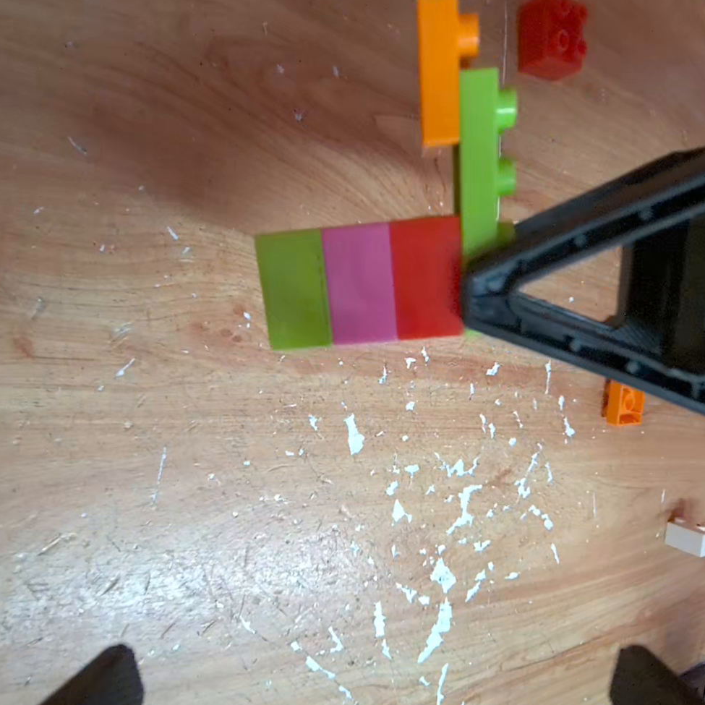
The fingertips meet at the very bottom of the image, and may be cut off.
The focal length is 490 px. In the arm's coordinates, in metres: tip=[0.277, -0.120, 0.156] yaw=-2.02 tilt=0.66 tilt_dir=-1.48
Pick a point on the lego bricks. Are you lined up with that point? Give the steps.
Lego bricks: pixel (359, 283)
Going straight down, the gripper lands at: (194, 477)
Gap right in the picture ≈ 0.029 m
Gap up in the picture ≈ 0.074 m
Picture right, in the arm's axes = (cos(yaw), sin(yaw)) = (cos(-2.02), sin(-2.02)) = (-0.434, -0.901)
Picture up, in the arm's axes = (-sin(yaw), cos(yaw)) = (0.901, -0.434)
Move = gap right × picture right + gap up × picture up = 0.029 × (-0.434, -0.901) + 0.074 × (0.901, -0.434) = (0.054, -0.058) m
New position = tip + move = (0.277, -0.120) + (0.054, -0.058) = (0.331, -0.178) m
Length of the move = √(0.054² + (-0.058)²) = 0.079 m
Lined up (within 0.02 m)? 0.079 ≥ 0.02, so no
